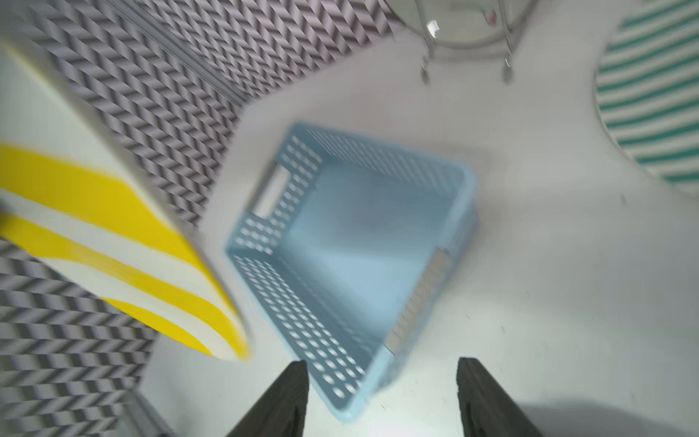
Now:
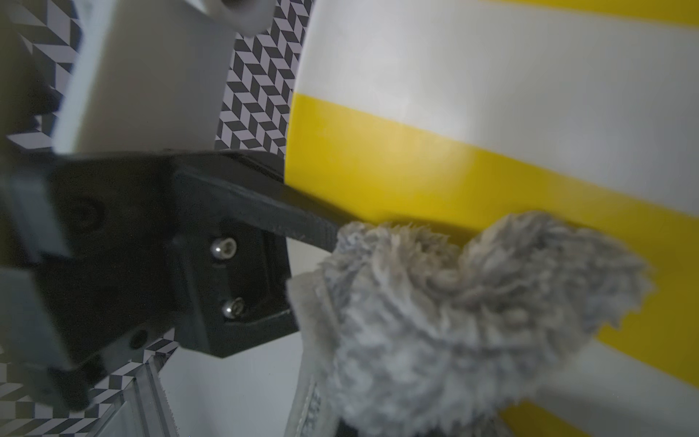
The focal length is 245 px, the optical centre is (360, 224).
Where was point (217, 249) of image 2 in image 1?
out of view
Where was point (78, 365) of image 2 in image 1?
moved
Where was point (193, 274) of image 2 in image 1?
out of view
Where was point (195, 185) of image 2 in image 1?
out of view
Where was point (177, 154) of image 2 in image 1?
out of view
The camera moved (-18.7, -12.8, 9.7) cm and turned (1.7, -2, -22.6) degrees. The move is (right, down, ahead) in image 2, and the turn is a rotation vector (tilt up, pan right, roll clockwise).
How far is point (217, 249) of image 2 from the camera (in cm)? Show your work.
In image 1: out of view, so can't triangulate
Estimated depth ≈ 8.6 cm
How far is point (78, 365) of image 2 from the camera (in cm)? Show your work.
In image 1: it moved, so can't triangulate
Estimated depth ≈ 7.0 cm
